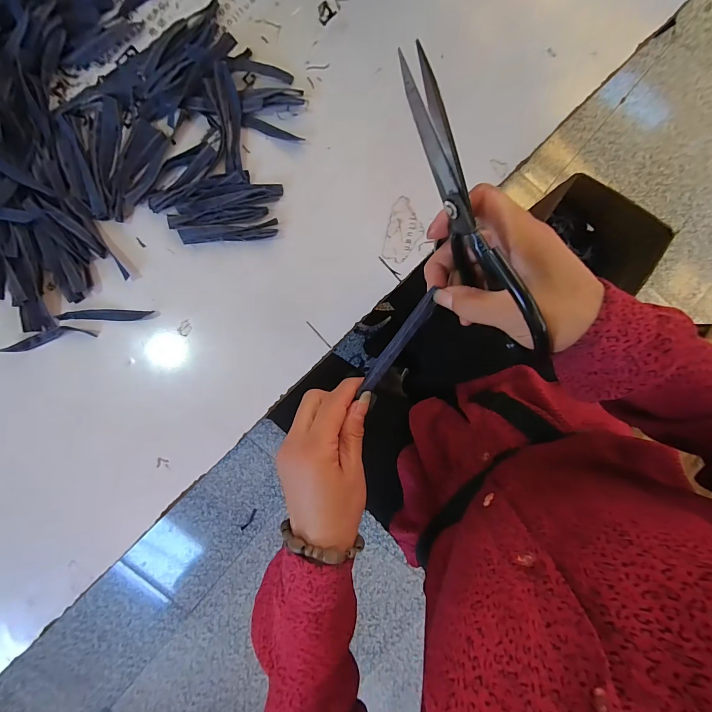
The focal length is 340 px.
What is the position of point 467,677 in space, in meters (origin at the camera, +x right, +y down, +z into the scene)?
(0.061, 0.177, 0.187)

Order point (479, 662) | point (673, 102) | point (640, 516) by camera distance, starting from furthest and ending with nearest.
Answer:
point (673, 102), point (640, 516), point (479, 662)

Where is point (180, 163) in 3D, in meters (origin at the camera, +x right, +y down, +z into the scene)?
(-0.157, -0.172, 0.305)

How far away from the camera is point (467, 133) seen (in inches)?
12.32

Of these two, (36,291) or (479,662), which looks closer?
(479,662)

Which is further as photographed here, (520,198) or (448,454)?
(520,198)

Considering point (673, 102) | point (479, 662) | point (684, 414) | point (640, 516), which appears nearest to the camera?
point (479, 662)

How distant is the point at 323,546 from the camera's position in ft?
0.80

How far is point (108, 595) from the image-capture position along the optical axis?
3.797 feet

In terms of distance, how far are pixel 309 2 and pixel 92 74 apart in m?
0.20

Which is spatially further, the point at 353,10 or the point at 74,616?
the point at 74,616

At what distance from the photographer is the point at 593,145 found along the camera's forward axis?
3.495 feet

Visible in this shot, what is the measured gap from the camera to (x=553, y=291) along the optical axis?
201mm

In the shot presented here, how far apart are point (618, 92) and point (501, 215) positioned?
132.7cm

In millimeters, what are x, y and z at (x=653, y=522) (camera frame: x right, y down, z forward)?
(178, 100, 204)

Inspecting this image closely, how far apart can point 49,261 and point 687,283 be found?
1560 millimetres

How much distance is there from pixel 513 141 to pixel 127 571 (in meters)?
1.55

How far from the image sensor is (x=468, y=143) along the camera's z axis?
312mm

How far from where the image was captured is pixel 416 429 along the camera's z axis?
49.8 centimetres

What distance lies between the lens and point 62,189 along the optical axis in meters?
0.30

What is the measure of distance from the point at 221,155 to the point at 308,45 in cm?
12.6

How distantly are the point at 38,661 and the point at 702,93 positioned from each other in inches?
112.68

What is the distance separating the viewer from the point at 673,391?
22.2 cm
